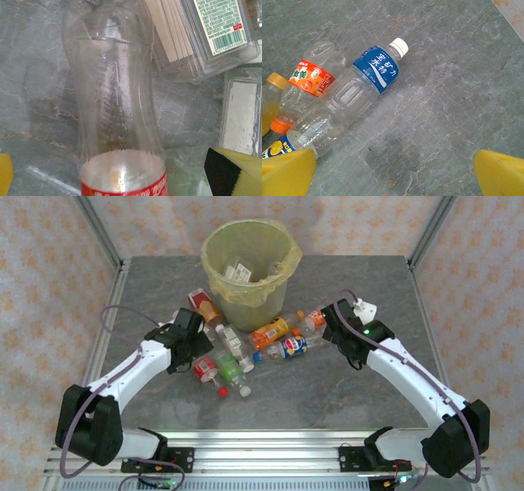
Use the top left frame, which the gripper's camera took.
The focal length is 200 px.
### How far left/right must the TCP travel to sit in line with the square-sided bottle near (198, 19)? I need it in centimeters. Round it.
6 cm right or so.

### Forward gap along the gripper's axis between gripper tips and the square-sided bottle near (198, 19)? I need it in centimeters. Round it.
Roughly 6 cm ahead of the tips.

